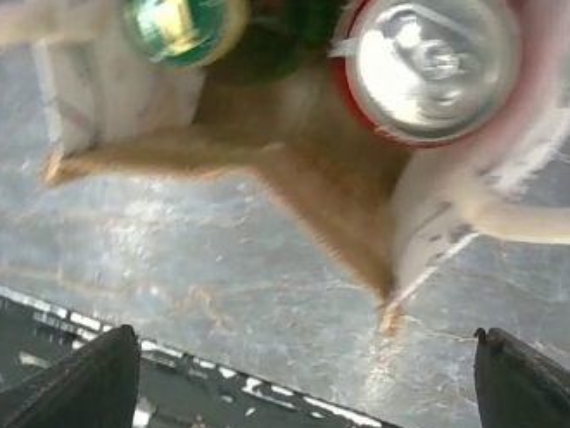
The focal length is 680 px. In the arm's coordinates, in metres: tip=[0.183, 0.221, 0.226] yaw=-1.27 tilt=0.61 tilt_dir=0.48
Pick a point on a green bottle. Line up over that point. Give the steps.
Green bottle: at (183, 6)
Spot straight below the gripper: (330, 269)
Gap right in the image ~ -0.032 m
Gap up in the image ~ 0.074 m
Image right, in the arm's axes = (cos(yaw), sin(yaw)) = (cos(-1.27), sin(-1.27)) = (0.296, -0.955)
Image up, in the arm's axes = (-sin(yaw), cos(yaw)) = (0.955, 0.296)
Move = gap right * image right + gap up * image up = -0.032 * (0.296, -0.955) + 0.074 * (0.955, 0.296) = (0.061, 0.052) m
New position = tip + move = (0.183, 0.221) + (0.061, 0.052) = (0.244, 0.273) m
Distance to move = sqrt(0.061**2 + 0.052**2) = 0.080 m
Lined up to begin with (within 0.02 m)? 0.080 >= 0.02, so no
